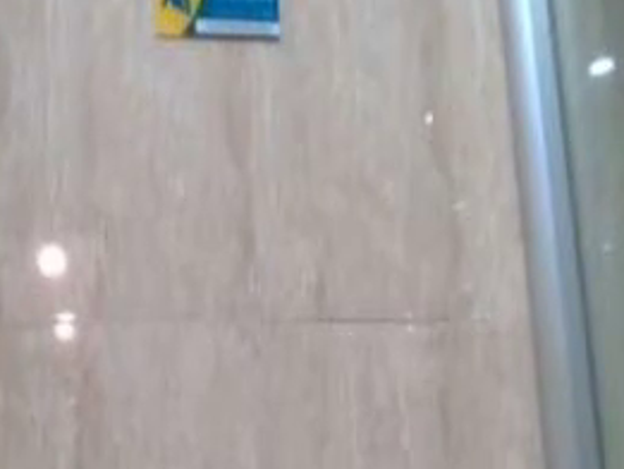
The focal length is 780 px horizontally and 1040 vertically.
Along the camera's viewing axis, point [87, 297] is 648 millimeters out.
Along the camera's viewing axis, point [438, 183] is 765 millimeters out.
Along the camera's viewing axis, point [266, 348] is 679 millimeters out.
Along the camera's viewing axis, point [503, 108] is 802 millimeters out.
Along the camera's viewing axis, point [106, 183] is 679 millimeters out.
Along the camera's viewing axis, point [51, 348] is 628 millimeters out.
